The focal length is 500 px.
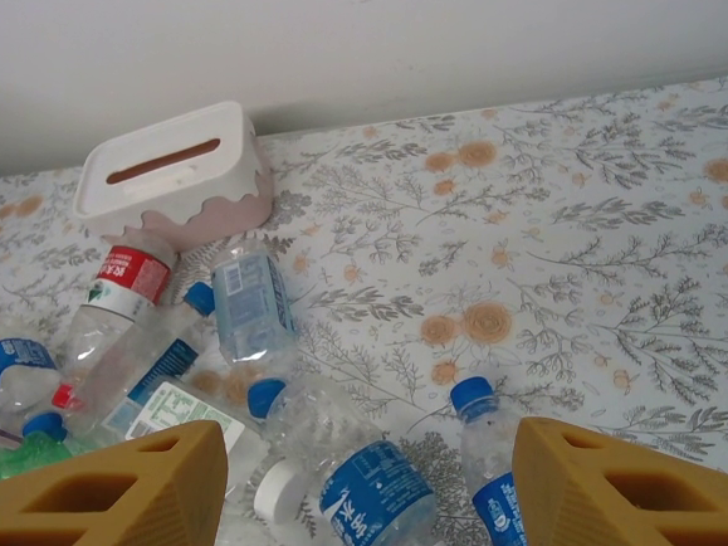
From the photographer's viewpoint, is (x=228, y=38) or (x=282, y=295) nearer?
(x=282, y=295)

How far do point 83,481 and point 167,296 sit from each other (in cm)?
46.3

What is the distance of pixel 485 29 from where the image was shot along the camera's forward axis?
53.2cm

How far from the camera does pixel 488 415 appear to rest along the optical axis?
326mm

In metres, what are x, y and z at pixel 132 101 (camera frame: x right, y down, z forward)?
(-0.313, -0.233, 0.664)

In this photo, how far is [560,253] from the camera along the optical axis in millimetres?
431

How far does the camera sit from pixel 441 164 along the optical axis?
52.7 centimetres

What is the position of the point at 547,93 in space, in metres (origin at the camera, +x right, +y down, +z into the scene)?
(0.220, -0.215, 0.585)

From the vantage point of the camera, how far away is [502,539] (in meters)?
0.281

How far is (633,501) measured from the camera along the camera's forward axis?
0.237 ft

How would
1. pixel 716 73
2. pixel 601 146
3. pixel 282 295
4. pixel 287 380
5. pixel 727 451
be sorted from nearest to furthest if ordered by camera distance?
pixel 727 451 < pixel 287 380 < pixel 282 295 < pixel 601 146 < pixel 716 73

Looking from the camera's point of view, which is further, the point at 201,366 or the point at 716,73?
the point at 716,73

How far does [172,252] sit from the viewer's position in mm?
524

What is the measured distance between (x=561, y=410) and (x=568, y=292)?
0.331 ft

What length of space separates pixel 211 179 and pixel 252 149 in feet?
0.189

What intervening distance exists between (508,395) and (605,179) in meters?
0.234

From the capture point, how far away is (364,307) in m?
0.451

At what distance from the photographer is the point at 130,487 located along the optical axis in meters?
0.069

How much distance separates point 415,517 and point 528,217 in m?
0.284

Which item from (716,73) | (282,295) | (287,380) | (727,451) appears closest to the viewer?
(727,451)

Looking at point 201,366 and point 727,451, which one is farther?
point 201,366

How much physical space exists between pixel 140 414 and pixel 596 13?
1.904 ft

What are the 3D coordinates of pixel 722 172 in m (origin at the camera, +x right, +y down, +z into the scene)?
(0.320, -0.089, 0.434)
